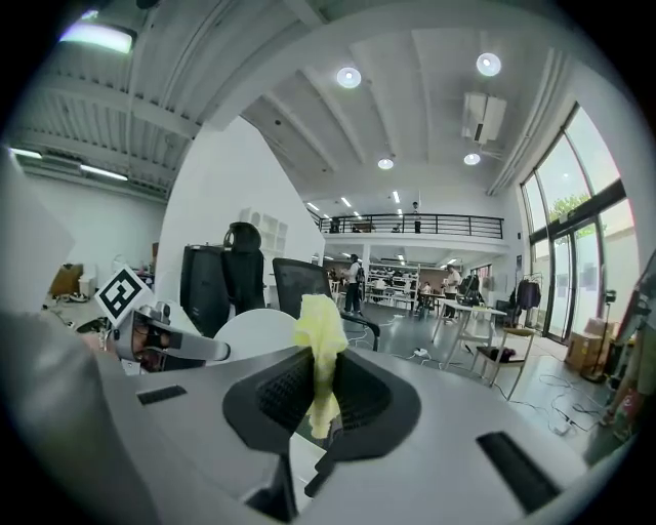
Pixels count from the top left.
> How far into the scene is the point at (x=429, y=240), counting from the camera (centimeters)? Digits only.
459.3
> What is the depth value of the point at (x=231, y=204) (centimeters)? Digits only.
193.6
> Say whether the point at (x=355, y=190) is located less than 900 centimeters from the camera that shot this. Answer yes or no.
Yes.
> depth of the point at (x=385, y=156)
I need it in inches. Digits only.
186.8
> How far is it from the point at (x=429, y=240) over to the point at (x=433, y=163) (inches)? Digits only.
111.3
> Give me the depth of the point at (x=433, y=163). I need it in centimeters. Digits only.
423.5
